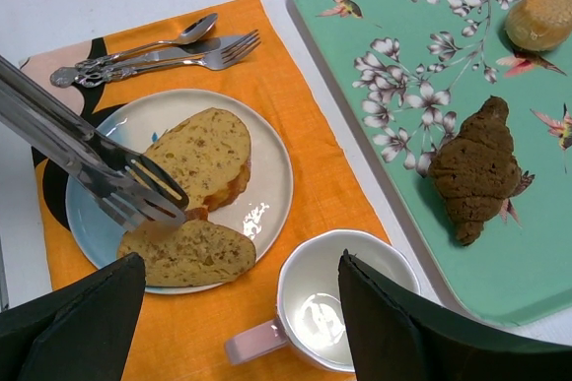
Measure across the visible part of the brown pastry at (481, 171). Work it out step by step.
Physical size ≈ 6.9 cm
Endpoints: (448, 140), (509, 197)
Size in pixels = √((509 − 448)² + (197 − 140)²) = 83 px
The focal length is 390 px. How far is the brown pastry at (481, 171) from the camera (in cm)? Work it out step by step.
Distance from the camera = focal length × physical size / size in pixels = 390 × 6.9 / 83 = 32.4 cm
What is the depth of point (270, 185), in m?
0.358
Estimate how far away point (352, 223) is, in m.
0.348
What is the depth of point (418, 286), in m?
0.219
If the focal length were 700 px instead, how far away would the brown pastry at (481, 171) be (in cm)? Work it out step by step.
Distance from the camera = focal length × physical size / size in pixels = 700 × 6.9 / 83 = 58.2 cm
